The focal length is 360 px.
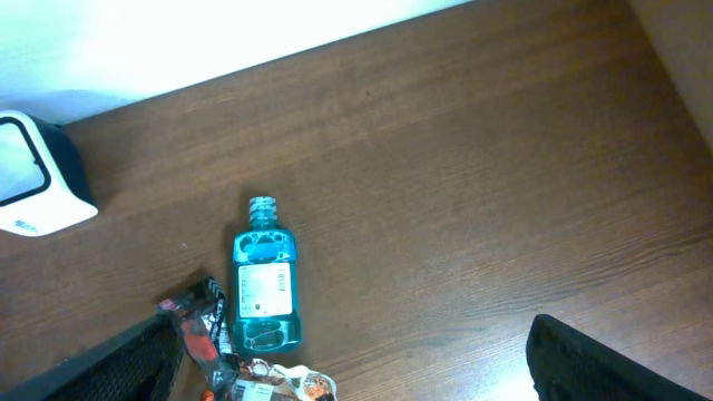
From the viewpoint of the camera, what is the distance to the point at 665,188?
1.542 feet

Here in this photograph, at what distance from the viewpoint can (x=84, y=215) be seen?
1.450 ft

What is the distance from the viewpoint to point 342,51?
0.503 meters

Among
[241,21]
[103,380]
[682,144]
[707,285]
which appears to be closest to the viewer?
[103,380]

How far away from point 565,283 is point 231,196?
0.432m

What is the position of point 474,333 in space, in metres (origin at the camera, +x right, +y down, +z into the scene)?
(0.145, 0.161, 0.431)

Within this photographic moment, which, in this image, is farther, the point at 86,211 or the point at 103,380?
the point at 86,211

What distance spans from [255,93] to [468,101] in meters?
0.289

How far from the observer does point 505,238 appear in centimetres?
45.4

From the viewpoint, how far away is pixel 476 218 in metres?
0.458

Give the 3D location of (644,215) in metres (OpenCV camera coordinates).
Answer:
(0.376, 0.021, 0.462)

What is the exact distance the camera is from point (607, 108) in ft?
1.613

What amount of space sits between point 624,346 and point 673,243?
0.488ft

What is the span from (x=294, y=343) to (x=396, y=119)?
0.304 meters

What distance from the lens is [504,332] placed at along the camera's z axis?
431 mm

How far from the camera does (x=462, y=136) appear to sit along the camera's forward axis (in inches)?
18.91

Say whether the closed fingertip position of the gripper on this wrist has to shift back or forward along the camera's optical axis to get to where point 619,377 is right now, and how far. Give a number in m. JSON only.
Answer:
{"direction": "back", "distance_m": 0.032}

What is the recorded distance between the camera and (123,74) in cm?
43.3

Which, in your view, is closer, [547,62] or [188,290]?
[188,290]

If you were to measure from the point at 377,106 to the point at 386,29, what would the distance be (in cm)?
11.9

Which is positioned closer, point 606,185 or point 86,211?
point 86,211

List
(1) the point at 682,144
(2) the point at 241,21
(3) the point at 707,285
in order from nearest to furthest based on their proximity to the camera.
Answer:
(2) the point at 241,21
(3) the point at 707,285
(1) the point at 682,144

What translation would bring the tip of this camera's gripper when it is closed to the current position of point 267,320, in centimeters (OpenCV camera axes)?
(-9.4, 9.8, 30.2)

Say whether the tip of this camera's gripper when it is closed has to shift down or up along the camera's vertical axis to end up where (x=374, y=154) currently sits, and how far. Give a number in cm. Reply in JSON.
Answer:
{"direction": "up", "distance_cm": 9.4}

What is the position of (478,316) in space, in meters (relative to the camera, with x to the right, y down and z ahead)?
(0.151, 0.142, 0.435)

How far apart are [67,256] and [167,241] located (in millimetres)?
125

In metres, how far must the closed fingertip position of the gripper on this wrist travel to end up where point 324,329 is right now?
0.358
